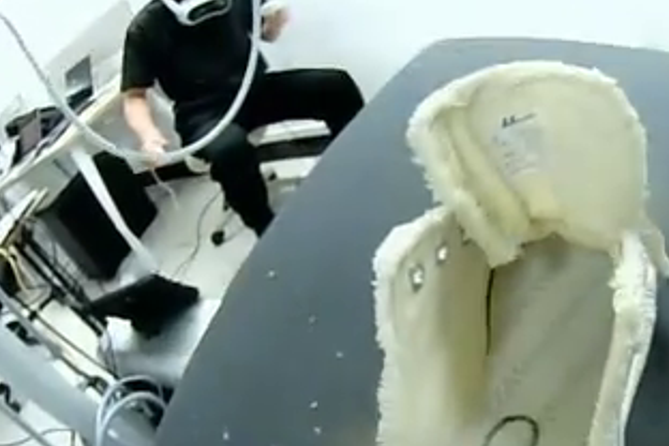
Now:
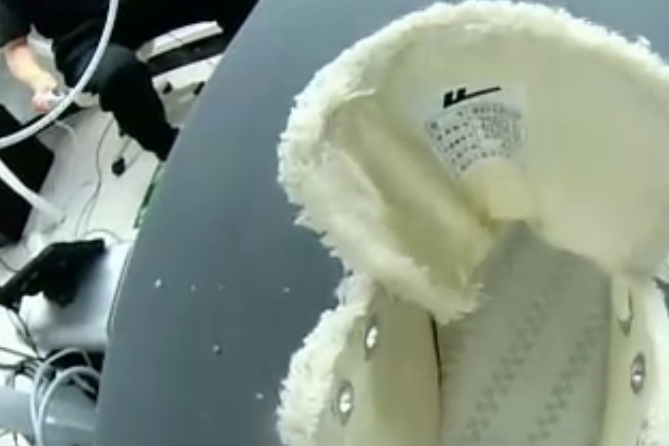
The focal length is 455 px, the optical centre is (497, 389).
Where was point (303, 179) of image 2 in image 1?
[421, 135]
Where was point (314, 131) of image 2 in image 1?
[429, 115]
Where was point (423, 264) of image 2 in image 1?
[484, 205]
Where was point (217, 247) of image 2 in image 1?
[327, 250]
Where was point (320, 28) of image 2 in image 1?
hidden
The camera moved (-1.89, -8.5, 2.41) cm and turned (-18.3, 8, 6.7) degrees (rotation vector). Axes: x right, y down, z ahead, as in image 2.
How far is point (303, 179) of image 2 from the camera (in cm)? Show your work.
Same point in image 1: (421, 135)
Lens distortion: too large to triangulate
Depth by eye ≈ 7.3 cm
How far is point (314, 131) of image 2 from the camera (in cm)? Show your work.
Same point in image 1: (429, 115)
Lens distortion: too large to triangulate
Depth by eye ≈ 7.0 cm
